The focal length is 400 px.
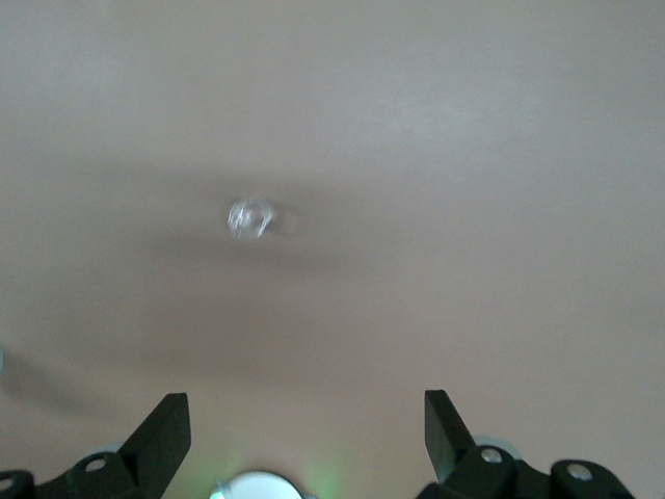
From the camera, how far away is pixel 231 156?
576 millimetres

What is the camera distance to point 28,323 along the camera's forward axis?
0.66 m

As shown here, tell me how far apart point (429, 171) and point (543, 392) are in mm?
408

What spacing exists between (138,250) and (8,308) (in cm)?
25.3

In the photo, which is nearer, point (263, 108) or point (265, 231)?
point (263, 108)

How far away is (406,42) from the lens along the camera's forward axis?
1.738 feet

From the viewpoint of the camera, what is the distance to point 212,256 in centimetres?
61.5

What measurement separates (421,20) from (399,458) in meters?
0.68

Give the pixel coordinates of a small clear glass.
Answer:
[251, 218]

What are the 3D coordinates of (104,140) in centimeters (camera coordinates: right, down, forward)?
(-33.4, -16.0, 57.8)

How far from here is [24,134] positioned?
22.90 inches

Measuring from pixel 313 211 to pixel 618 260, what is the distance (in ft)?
1.50

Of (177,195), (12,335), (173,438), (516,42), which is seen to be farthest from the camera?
(12,335)

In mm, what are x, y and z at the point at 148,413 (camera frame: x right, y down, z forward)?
(-324, 281, 692)

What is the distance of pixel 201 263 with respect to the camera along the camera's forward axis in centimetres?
61.9

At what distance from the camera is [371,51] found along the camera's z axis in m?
0.53

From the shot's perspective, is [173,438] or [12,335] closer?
[173,438]

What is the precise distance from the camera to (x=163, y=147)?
22.71 inches
